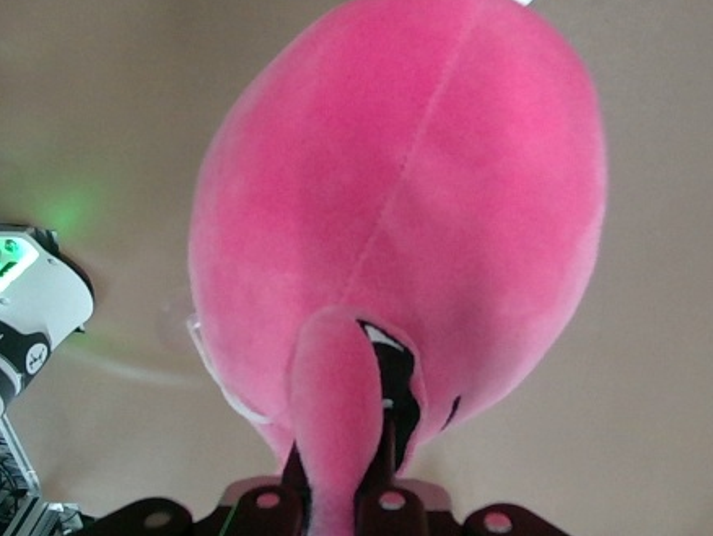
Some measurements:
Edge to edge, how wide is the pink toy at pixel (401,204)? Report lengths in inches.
5 in.

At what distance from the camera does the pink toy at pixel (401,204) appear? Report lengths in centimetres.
16 cm.

